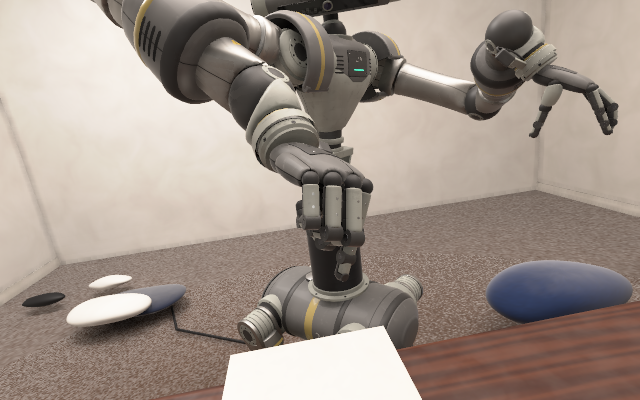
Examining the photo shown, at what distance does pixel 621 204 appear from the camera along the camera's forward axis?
276.4 centimetres

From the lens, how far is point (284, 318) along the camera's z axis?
104.0cm

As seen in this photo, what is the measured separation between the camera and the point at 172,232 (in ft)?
10.705

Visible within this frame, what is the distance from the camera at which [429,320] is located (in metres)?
1.715

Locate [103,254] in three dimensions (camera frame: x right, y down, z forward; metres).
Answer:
(-2.146, 0.540, 3.225)

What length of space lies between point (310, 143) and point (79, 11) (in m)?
3.492

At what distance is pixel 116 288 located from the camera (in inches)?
100.08

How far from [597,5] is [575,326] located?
11.262 feet

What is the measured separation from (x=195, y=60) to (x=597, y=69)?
3.668 metres

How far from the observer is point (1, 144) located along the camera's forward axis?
107.72 inches

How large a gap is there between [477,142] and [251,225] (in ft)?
8.336

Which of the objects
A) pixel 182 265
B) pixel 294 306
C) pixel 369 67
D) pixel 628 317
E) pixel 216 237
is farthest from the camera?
pixel 216 237

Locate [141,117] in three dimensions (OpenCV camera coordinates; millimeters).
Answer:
(-1634, -755, 2978)

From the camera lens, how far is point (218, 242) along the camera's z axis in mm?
3277

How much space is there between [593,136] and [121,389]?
12.966ft

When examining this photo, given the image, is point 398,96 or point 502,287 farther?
point 398,96

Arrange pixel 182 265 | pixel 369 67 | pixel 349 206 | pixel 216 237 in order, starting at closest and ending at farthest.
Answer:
pixel 349 206 < pixel 369 67 < pixel 182 265 < pixel 216 237

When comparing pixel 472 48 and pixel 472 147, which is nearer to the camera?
pixel 472 48

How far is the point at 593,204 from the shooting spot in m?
3.017

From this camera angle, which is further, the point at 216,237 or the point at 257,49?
the point at 216,237

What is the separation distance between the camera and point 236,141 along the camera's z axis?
313.7 centimetres

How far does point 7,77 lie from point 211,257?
7.549 ft

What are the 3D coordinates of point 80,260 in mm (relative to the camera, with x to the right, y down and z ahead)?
(-2363, 597, 3209)
